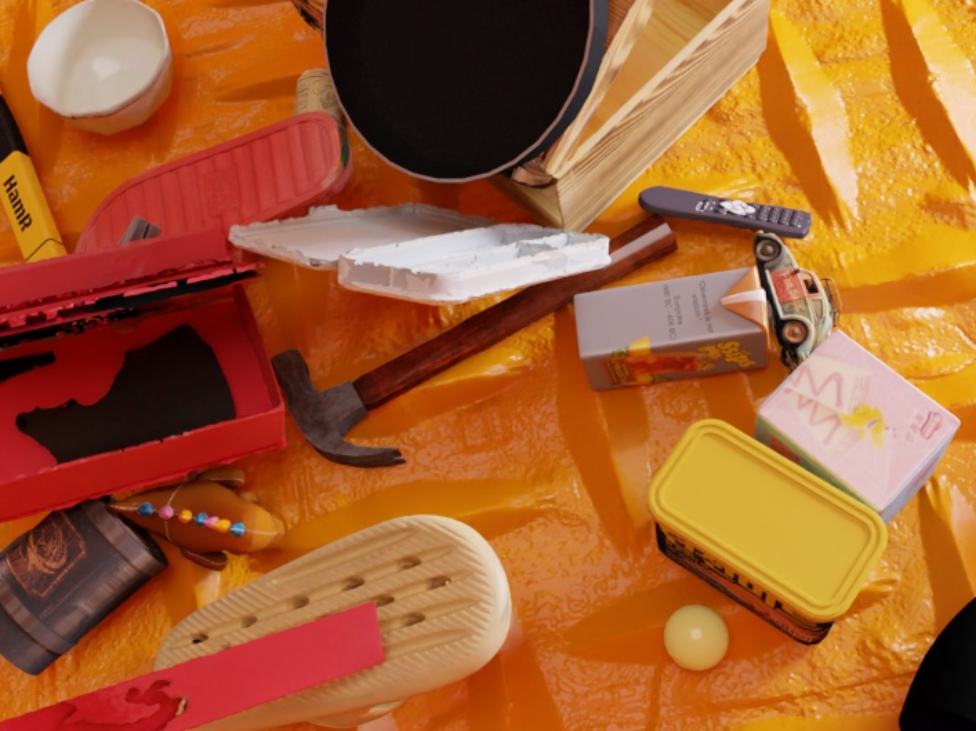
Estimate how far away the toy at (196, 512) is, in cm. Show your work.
Opposite edges: (110, 502), (284, 532)
Actual size parallel to the image plane: about 11.6 cm
Apparent size = sqrt((284 - 110)^2 + (532 - 502)^2) = 177 px
Focal length: about 1270 px
Depth = focal length * actual size / apparent size = 1270 * 11.6 / 177 = 83.2 cm
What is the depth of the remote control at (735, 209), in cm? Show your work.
Opposite edges: (638, 197), (811, 226)
Actual size parallel to the image plane: about 12.6 cm
Apparent size = sqrt((811 - 638)^2 + (226 - 197)^2) = 175 px
Depth = focal length * actual size / apparent size = 1270 * 12.6 / 175 = 91.4 cm
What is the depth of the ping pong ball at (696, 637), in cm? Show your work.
Opposite edges: (696, 603), (696, 671)
Actual size parallel to the image plane: about 4.2 cm
Apparent size = 671 - 603 = 68 px
Depth = focal length * actual size / apparent size = 1270 * 4.2 / 68 = 78.4 cm
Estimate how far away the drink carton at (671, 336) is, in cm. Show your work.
Opposite edges: (580, 359), (765, 331)
Actual size parallel to the image plane: about 12.6 cm
Apparent size = sqrt((765 - 580)^2 + (359 - 331)^2) = 187 px
Depth = focal length * actual size / apparent size = 1270 * 12.6 / 187 = 85.6 cm
